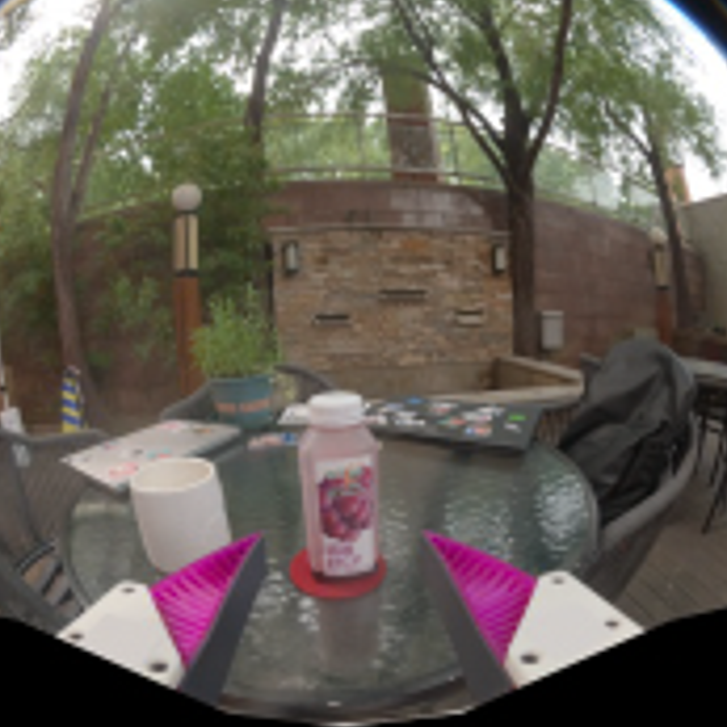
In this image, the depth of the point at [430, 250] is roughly 3.33m.
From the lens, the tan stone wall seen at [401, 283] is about 3.32m away.
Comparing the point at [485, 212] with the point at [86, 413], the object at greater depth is the point at [485, 212].
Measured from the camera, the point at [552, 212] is 3.60m away.
